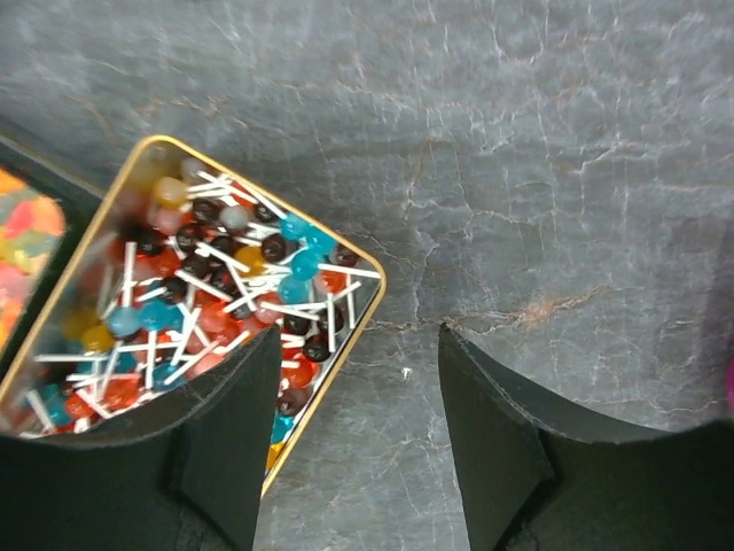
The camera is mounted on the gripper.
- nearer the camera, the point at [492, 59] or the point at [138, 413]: The point at [138, 413]
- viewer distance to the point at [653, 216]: 9 inches
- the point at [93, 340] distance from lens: 8 inches
